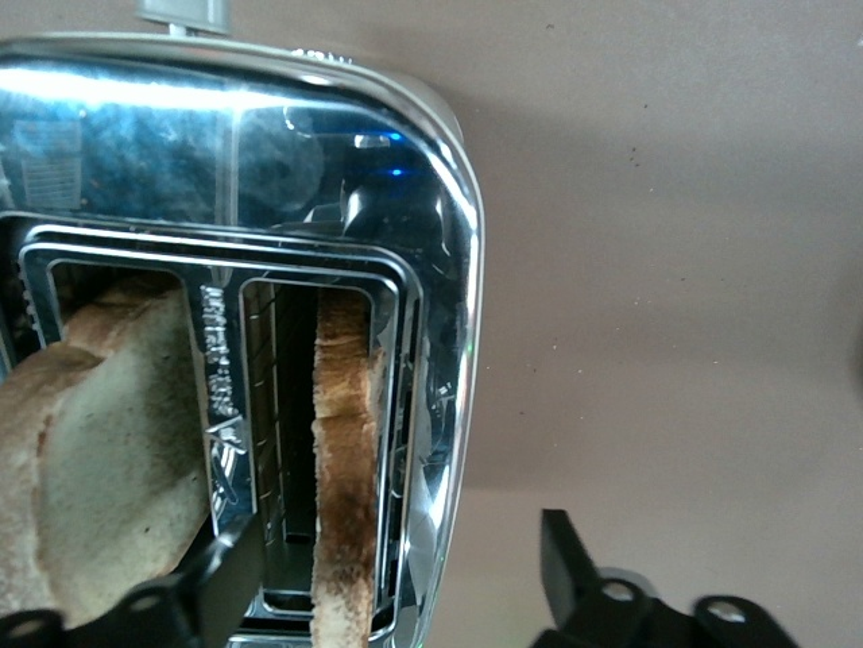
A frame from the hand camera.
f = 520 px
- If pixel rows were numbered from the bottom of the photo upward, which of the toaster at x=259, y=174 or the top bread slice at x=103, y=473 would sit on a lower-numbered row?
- The top bread slice
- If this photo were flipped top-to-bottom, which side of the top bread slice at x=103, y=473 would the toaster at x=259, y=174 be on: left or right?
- Right
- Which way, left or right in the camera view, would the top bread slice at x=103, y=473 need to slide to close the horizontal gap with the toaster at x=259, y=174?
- Right
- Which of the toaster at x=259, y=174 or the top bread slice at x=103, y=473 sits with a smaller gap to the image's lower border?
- The top bread slice
